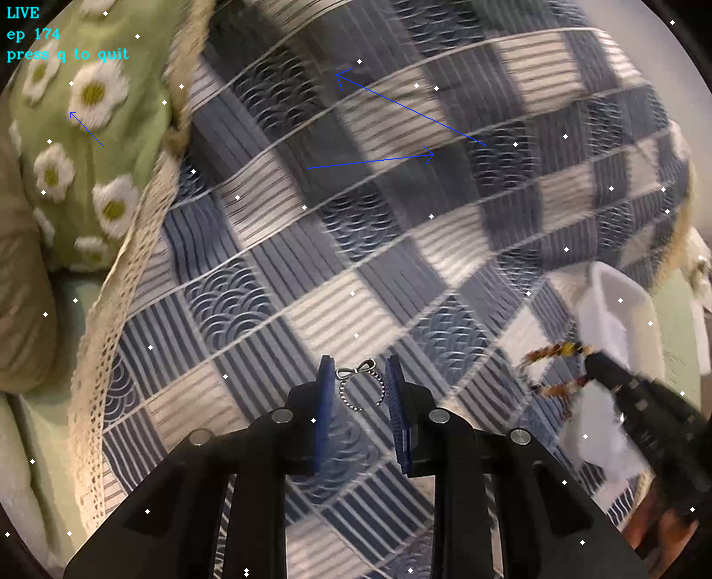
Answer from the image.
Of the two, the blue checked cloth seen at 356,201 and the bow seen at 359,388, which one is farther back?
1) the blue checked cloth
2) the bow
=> 1
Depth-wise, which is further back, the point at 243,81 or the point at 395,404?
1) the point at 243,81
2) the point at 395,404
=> 1
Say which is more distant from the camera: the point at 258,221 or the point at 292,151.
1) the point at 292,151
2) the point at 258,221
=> 2
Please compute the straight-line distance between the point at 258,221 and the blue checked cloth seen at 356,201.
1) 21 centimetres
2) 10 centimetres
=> 2
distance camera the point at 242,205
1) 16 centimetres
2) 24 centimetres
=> 2
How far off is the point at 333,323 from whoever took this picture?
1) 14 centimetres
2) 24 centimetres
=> 2
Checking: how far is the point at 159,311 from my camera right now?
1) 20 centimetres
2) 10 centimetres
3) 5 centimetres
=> 1
